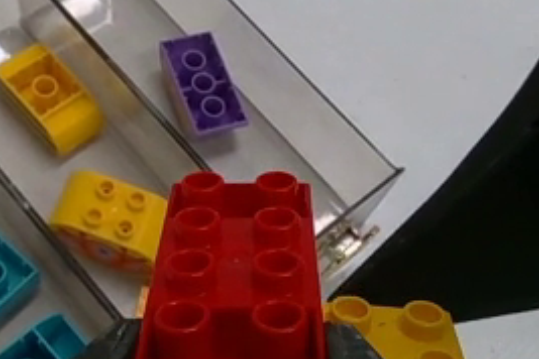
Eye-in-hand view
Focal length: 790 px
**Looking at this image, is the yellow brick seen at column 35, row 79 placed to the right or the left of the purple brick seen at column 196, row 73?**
Left.

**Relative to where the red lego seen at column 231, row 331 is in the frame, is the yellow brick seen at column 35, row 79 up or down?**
Up.

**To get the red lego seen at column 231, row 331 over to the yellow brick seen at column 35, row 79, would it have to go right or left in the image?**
Left.

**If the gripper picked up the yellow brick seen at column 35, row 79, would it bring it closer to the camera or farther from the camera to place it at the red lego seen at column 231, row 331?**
Closer.

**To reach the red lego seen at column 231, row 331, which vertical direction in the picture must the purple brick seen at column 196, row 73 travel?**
Down.

